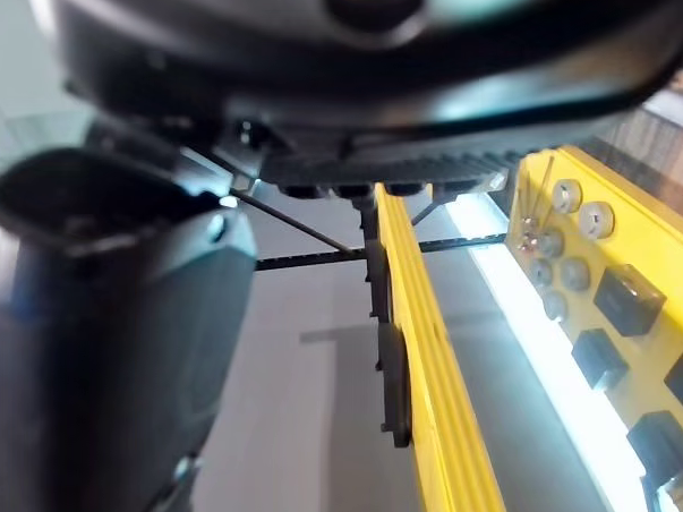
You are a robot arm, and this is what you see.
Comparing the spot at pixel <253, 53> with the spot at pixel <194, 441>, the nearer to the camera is the spot at pixel <253, 53>.
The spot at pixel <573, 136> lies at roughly 2.3 inches from the camera.
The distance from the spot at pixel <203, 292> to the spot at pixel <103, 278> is 0.7 inches.
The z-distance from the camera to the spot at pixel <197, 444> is 2.8 inches.
